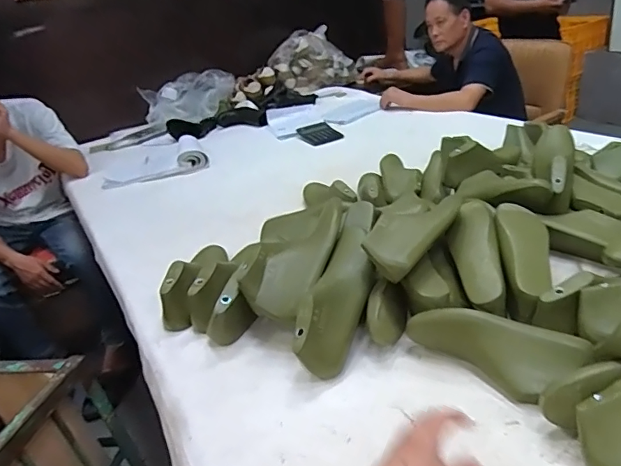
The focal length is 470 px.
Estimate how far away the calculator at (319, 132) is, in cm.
177.1
